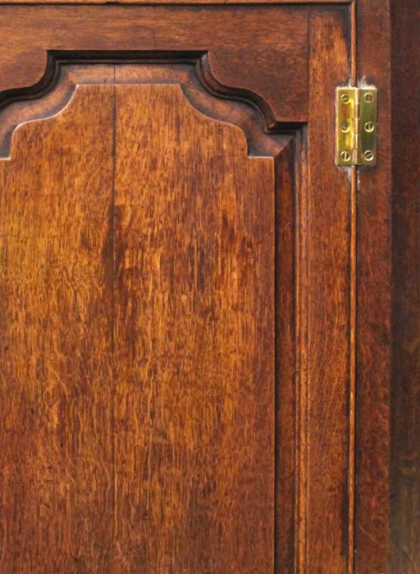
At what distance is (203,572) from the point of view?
147 centimetres

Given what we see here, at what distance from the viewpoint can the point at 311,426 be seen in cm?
146

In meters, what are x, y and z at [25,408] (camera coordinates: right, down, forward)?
(-0.22, 0.15, 1.43)

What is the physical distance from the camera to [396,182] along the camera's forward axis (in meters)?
1.47

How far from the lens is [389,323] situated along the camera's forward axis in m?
1.47

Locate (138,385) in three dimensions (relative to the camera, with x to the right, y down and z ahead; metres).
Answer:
(-0.09, 0.12, 1.44)

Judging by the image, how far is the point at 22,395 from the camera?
1.42 metres

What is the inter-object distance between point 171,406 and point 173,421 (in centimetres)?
2

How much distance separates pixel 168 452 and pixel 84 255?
261 mm

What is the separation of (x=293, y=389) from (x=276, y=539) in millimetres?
189

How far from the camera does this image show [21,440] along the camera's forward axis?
143 cm

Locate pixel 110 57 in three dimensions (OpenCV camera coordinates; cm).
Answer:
(-12, -27, 140)

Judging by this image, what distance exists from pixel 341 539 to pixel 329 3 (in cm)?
64

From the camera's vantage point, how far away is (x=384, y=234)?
1.46 meters

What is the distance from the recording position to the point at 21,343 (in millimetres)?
1417

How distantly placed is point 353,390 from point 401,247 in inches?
7.3

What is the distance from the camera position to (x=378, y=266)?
146 centimetres

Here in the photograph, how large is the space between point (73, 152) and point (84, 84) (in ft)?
0.26
